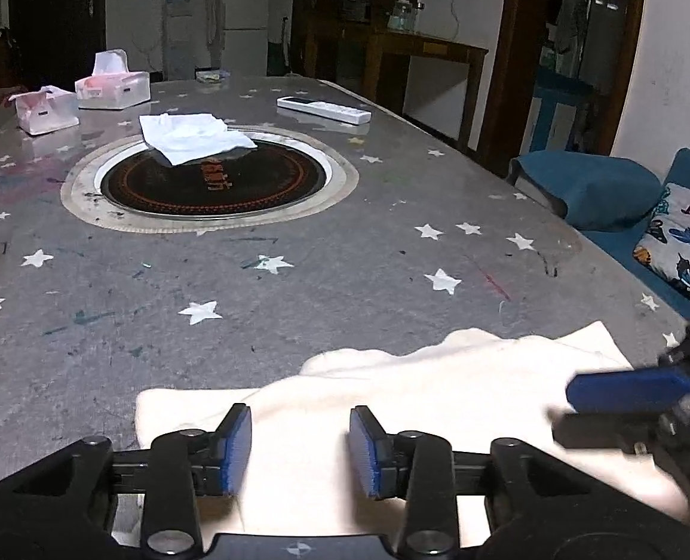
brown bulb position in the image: No brown bulb visible
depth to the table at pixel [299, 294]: 28.0 cm
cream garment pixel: [418, 395]
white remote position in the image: [325, 110]
